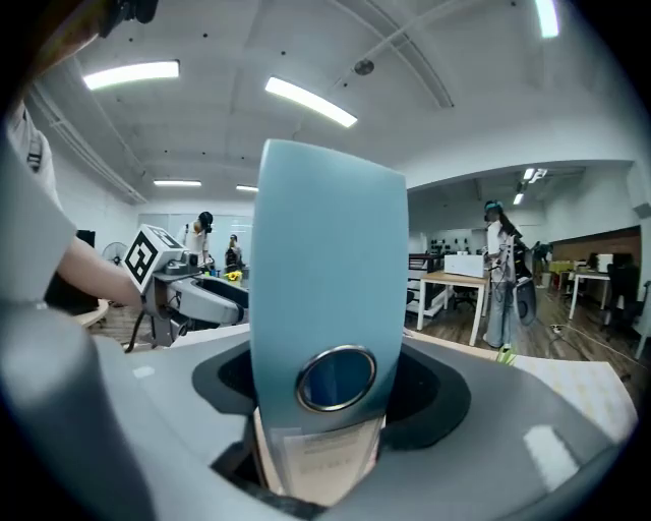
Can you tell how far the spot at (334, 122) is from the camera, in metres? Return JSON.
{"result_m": 2.47}
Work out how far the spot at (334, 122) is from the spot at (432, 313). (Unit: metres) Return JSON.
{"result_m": 3.89}
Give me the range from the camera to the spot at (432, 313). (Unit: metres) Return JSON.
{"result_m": 2.04}
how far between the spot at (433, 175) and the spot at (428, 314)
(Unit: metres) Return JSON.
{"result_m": 2.15}
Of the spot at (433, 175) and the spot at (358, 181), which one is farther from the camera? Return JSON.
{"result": "spot at (433, 175)"}
